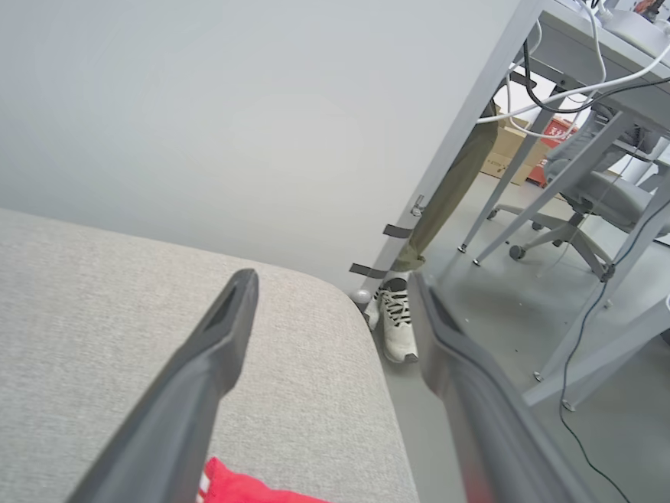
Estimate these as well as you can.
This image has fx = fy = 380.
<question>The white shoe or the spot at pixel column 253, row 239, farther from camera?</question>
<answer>The white shoe</answer>
